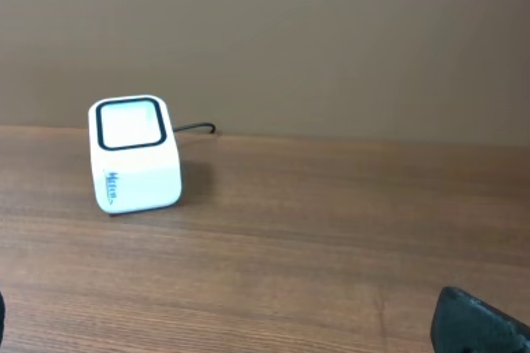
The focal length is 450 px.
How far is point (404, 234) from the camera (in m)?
0.435
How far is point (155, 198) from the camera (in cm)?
47.6
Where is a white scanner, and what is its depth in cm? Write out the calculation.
Position in the image: (135, 157)
Opposite edges: (91, 159), (175, 147)
Apparent size = sqrt((175 - 91)^2 + (159 - 147)^2) = 85 px
True size: about 8.8 cm
Distance = focal length * true size / apparent size = 450 * 8.8 / 85 = 46.6 cm
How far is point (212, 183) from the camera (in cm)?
53.1
